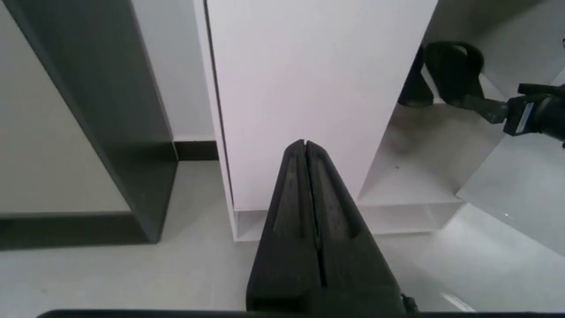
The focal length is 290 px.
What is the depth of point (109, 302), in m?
0.470
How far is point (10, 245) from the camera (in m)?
0.502
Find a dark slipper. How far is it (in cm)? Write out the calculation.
Position in the image: (454, 58)
Edge pixels: (430, 74), (478, 74)
Size in pixels = 478 - 430 = 48 px
Real size ≈ 7.2 cm
Depth = focal length × real size / size in pixels = 290 × 7.2 / 48 = 43.5 cm
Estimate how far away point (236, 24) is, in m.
0.266
